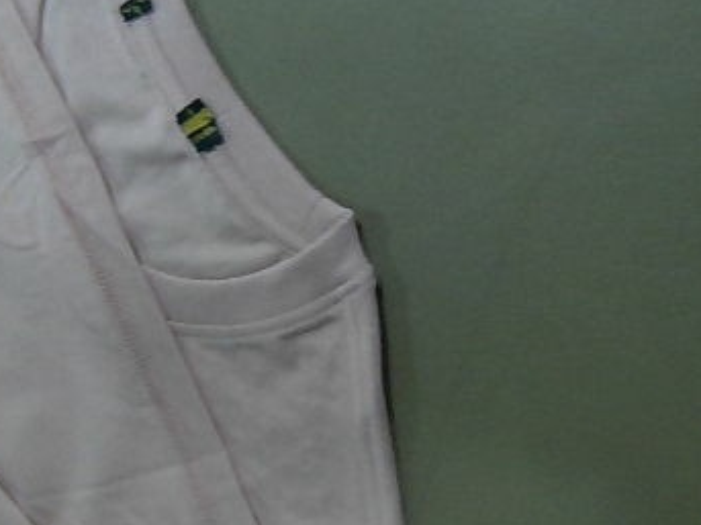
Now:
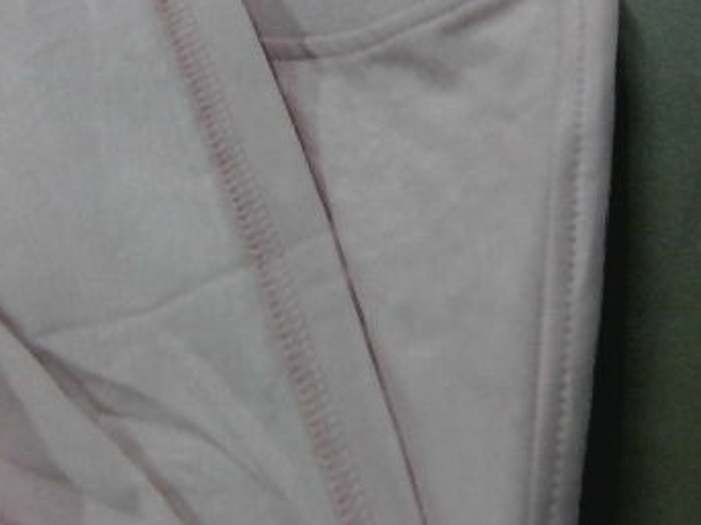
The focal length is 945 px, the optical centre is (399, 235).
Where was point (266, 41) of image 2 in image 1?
[170, 325]
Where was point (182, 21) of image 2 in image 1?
[117, 306]
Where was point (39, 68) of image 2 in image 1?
[28, 327]
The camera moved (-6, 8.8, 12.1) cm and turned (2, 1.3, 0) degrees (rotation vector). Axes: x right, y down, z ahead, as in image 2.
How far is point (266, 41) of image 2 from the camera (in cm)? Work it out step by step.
Same point in image 1: (170, 325)
Lens distortion: small
With the camera's turn undone = (170, 325) rotated by (-2, -1.3, 0) degrees = (146, 359)
Parallax in y = 359 - 41 = 318 px
Pixels from centre = 359 - 235 = 124 px
Depth = (focal length × move down - pixels from centre × move ahead) / parallax = (945 × 8.8 - 124 × 12.1) / 318 = (8316 - 1500.4) / 318 = 6815.6 / 318 = 21.4 cm
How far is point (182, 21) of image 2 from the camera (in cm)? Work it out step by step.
Same point in image 1: (117, 306)
Lens distortion: small
With the camera's turn undone = (117, 306) rotated by (-2, -1.3, 0) degrees = (93, 340)
Parallax in y = 340 - 21 = 319 px
Pixels from centre = 340 - 235 = 105 px
Depth = (focal length × move down - pixels from centre × move ahead) / parallax = (945 × 8.8 - 105 × 12.1) / 319 = (8316 - 1270.5) / 319 = 7045.5 / 319 = 22.1 cm
